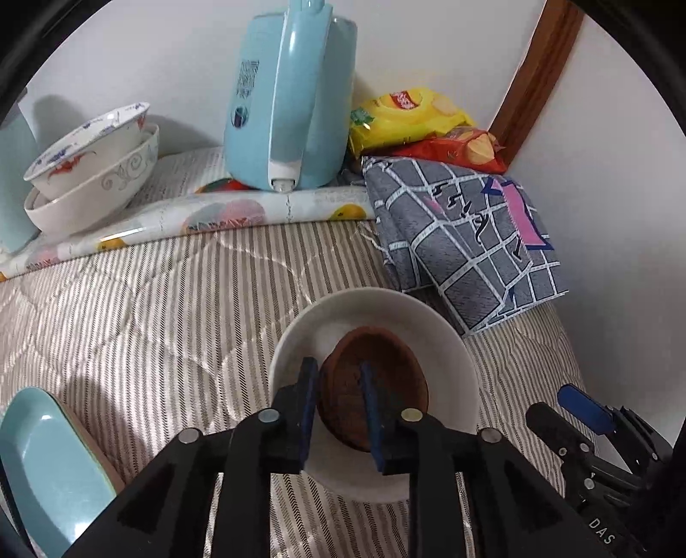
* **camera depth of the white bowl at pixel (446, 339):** 15.8 cm
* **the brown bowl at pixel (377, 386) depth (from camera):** 9.5 cm
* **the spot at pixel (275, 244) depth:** 23.5 cm
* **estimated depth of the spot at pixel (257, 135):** 20.5 cm
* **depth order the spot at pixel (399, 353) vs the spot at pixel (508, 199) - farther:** the spot at pixel (508, 199)
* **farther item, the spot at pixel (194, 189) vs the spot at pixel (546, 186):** the spot at pixel (546, 186)
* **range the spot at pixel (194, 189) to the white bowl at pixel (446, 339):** 30.0 cm
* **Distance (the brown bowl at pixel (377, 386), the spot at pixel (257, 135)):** 23.4 cm
